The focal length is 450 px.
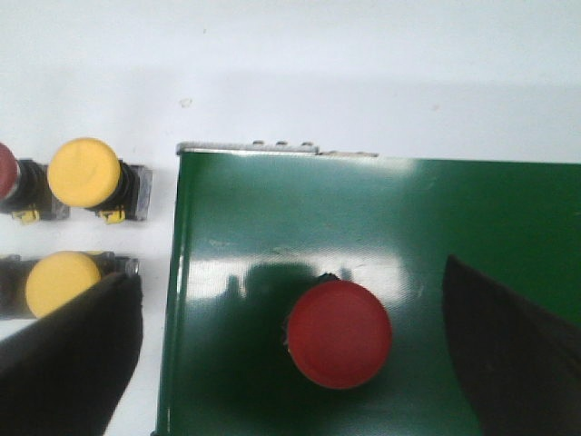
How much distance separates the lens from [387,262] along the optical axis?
0.783 ft

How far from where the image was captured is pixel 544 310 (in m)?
0.09

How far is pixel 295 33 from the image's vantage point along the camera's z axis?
334mm

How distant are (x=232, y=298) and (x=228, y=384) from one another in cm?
4.2

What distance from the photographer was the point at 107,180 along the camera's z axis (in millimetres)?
243

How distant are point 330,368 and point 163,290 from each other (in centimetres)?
19.0

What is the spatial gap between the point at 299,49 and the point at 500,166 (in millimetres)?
167

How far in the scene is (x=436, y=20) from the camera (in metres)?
0.34

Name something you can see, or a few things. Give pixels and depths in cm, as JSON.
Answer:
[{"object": "red button", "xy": [338, 333], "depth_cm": 14.8}]

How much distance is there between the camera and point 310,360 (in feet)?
0.48

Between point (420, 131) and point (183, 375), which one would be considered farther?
point (420, 131)

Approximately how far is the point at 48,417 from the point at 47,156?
28.8cm

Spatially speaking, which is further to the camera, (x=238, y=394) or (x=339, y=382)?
(x=238, y=394)

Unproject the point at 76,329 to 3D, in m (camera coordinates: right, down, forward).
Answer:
(-0.040, 0.024, 0.084)

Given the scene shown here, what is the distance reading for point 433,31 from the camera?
33.4 cm

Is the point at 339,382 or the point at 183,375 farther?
the point at 183,375

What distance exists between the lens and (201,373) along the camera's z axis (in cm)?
22.9

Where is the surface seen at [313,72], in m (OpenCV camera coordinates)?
(0.016, -0.093, 0.329)
